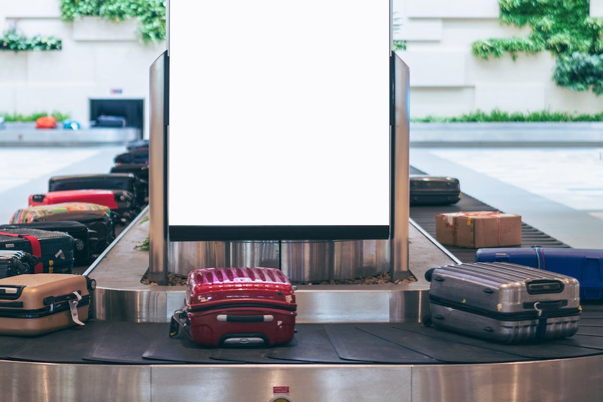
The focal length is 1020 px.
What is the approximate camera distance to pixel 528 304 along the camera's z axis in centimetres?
429

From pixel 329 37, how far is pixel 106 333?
5.71 ft

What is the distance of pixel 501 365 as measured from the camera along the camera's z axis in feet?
13.2

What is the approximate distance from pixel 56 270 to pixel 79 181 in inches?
148

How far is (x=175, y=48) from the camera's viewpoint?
4.86 meters

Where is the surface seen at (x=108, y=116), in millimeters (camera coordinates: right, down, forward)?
(-5172, -2282, 27204)

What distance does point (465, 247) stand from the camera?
6.91m

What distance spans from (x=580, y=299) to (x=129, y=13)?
77.3ft

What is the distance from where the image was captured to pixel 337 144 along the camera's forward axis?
16.3 ft

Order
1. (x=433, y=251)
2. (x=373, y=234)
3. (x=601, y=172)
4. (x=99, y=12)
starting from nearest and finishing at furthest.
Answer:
(x=373, y=234) → (x=433, y=251) → (x=601, y=172) → (x=99, y=12)

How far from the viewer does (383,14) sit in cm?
491

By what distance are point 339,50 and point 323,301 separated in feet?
3.96

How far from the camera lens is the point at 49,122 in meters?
26.1

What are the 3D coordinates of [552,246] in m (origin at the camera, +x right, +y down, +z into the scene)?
(1.60, 0.29, 6.54)

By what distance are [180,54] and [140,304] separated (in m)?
1.21

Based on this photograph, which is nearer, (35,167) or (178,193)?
(178,193)

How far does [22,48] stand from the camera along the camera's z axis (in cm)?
2712

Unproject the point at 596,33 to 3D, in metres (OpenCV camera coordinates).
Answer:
(8.07, -4.58, 27.86)

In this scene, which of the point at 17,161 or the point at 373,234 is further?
the point at 17,161

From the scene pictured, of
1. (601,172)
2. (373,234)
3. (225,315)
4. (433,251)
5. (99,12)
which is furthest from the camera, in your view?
(99,12)

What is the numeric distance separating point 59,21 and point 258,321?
24.5 metres

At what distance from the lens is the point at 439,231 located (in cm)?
715
